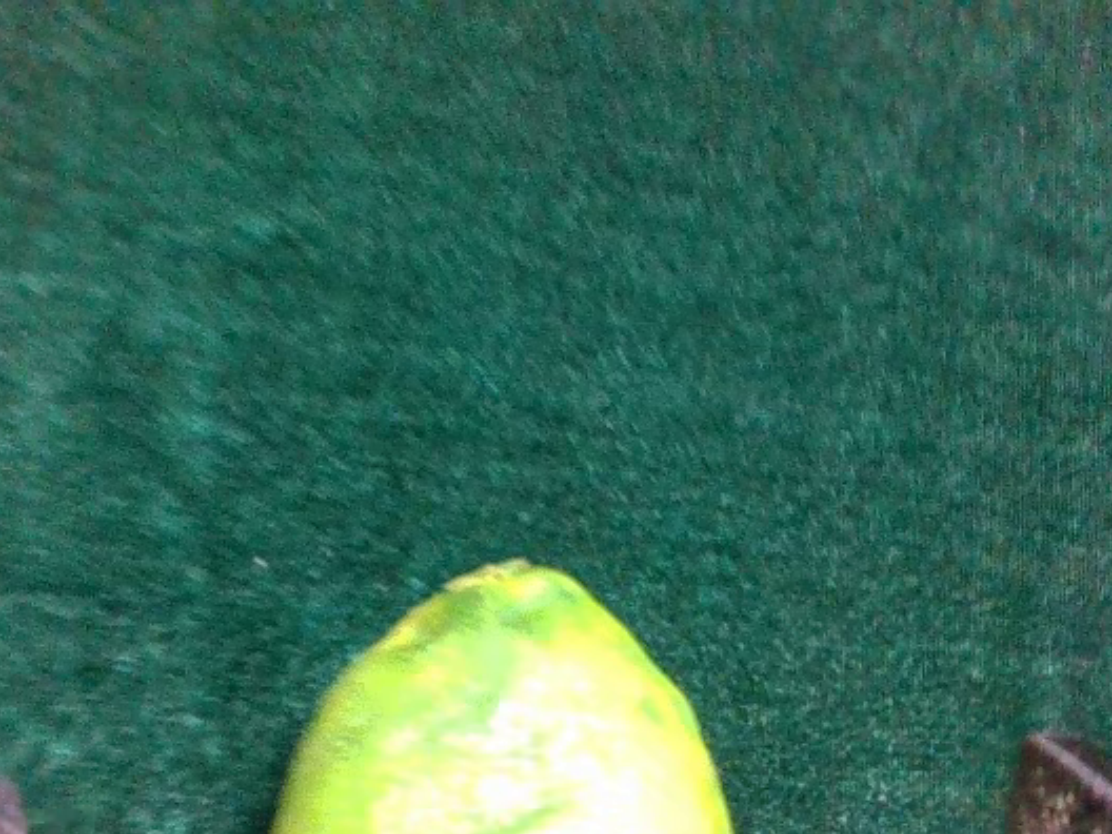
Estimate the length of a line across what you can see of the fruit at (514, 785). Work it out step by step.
True size ≈ 5.1 cm
Edges: (285, 785), (717, 785)
Size in pixels = 717 − 285 = 432 px
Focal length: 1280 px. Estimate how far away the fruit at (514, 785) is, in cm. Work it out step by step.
Depth = focal length × true size ÷ size in pixels = 1280 × 5.1 ÷ 432 = 15.1 cm
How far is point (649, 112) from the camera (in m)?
0.212
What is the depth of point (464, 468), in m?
0.202
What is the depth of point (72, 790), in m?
0.190
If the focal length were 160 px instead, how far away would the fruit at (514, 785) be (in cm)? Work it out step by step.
Depth = focal length × true size ÷ size in pixels = 160 × 5.1 ÷ 432 = 1.9 cm
